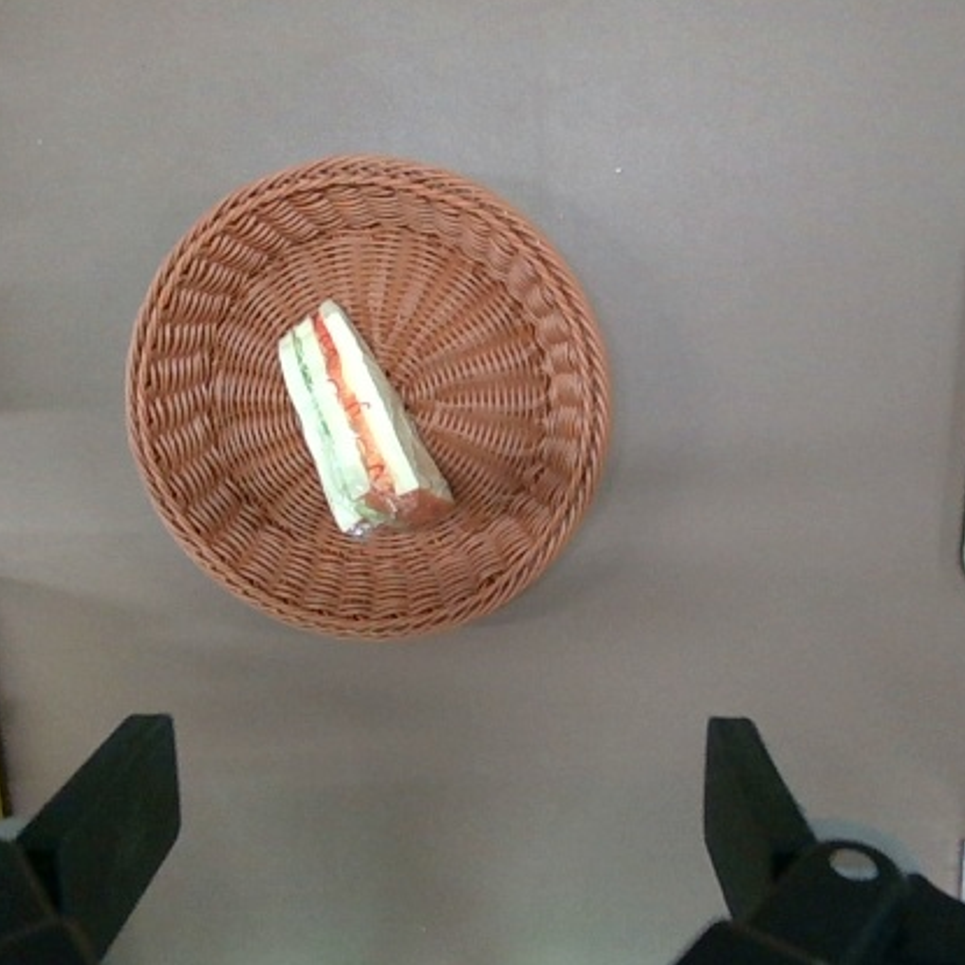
Would a small move of the gripper to the camera's left take it farther from the sandwich?
[A] no [B] yes
Answer: A
To tap the sandwich on the edge farthest from the gripper, which edge should the gripper aim for, left or right as seen by the camera?
[A] left [B] right
Answer: A
